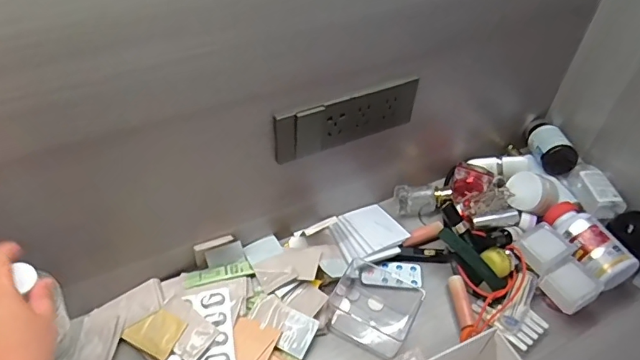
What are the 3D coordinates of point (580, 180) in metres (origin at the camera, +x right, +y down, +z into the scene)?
(0.401, 0.001, 0.731)

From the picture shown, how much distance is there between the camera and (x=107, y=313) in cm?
61.7

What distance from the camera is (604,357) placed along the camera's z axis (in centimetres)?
61.0

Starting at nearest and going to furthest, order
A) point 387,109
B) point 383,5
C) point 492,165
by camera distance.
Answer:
point 383,5, point 387,109, point 492,165

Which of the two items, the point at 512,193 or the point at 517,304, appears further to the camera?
the point at 512,193

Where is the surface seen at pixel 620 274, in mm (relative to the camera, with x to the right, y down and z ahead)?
(398, 125, 632)

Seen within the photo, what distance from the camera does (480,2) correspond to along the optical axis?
66.5cm

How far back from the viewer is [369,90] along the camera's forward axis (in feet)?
1.86

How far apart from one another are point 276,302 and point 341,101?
0.27m

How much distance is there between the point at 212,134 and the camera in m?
0.56

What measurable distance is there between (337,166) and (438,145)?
0.18 m

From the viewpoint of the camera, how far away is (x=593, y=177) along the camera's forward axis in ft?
2.40

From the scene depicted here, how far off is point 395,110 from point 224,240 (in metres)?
0.28

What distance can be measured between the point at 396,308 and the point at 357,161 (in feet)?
0.78

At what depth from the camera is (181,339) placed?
576 millimetres

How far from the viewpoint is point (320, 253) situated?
2.153 feet

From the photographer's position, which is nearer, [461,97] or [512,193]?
[512,193]

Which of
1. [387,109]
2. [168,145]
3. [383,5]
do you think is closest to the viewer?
[383,5]

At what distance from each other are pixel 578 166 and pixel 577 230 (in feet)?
0.41

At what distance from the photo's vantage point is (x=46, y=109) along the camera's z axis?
442mm

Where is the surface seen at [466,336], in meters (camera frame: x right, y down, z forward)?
(0.185, 0.197, 0.607)

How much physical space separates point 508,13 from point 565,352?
0.46m

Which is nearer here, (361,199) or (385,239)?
(385,239)
